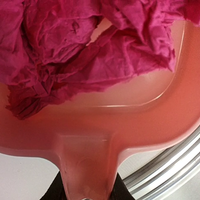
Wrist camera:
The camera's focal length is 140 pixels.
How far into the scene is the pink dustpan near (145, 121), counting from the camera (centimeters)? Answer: 8 cm
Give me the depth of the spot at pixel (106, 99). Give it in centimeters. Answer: 8 cm
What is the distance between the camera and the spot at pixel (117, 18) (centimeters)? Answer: 5 cm
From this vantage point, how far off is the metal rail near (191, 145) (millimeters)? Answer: 186 mm
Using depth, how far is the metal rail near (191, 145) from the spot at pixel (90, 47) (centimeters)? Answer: 22 cm
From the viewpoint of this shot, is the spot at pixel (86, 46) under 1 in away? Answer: no
